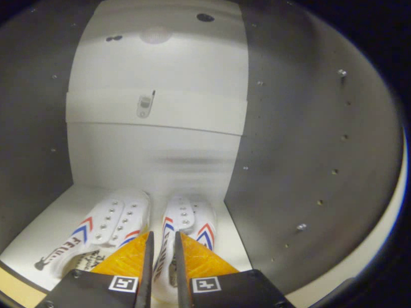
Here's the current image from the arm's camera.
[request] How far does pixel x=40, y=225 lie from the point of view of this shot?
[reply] That's 12.5 centimeters.
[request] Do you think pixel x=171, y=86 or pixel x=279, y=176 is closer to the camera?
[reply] Pixel x=279, y=176 is closer to the camera.
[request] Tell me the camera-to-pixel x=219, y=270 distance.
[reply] 7.7 centimeters, roughly.
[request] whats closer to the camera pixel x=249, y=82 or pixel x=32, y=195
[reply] Pixel x=32, y=195 sits closer.
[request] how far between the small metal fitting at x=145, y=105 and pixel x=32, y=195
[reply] Estimated: 26.0 centimeters.
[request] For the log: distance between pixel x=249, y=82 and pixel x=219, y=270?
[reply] Around 29.6 centimeters, point to point.
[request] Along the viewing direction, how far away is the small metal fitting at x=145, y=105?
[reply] I'd say 25.5 centimeters.
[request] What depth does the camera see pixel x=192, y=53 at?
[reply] 23.7 centimeters or so.
